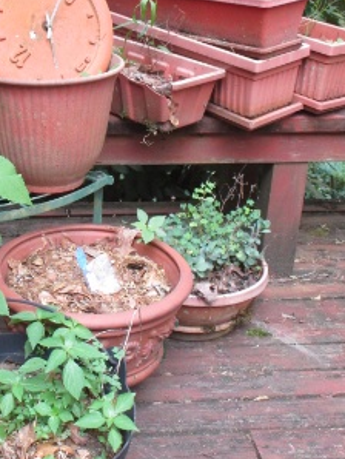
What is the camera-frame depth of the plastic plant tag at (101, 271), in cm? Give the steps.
Edge pixels: (80, 247), (102, 295)
Actual span parallel to the image plane ≈ 12.6 cm
Span in pixels = √((102 - 80)² + (295 - 247)²) = 53 px
Focal length ≈ 830 px
Depth = focal length · actual span / span in pixels = 830 · 12.6 / 53 = 197.3 cm
